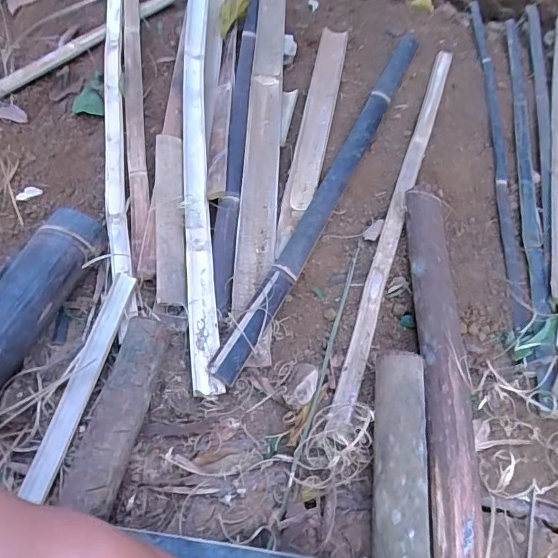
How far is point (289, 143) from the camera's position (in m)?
0.896

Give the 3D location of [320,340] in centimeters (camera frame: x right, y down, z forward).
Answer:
(6.2, 9.2, 69.8)

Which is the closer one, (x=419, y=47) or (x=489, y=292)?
(x=489, y=292)

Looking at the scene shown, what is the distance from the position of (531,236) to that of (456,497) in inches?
18.73

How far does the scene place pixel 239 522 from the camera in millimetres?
556

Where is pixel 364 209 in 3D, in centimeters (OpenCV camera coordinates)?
(15.3, -12.4, 83.4)

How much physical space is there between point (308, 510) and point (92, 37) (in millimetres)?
969

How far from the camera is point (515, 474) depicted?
60.3 cm

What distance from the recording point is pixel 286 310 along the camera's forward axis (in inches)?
28.60

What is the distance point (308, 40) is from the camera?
106.3 centimetres

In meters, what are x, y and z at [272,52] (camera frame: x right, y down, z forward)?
(-0.013, -0.464, 0.963)

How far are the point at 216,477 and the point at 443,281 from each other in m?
0.413

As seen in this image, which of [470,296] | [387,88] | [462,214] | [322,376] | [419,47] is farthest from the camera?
[419,47]

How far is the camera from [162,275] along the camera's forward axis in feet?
2.371

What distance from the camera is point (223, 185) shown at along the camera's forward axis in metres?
0.775

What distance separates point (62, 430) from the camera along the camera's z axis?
0.586 m

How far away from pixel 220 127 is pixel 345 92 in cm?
29.3

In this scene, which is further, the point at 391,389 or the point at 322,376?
the point at 322,376

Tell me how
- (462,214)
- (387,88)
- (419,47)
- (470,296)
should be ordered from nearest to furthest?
(470,296) < (462,214) < (387,88) < (419,47)

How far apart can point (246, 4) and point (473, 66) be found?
1.748 feet

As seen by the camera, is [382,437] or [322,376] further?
[322,376]

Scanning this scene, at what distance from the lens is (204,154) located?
823mm

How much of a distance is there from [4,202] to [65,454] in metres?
0.445
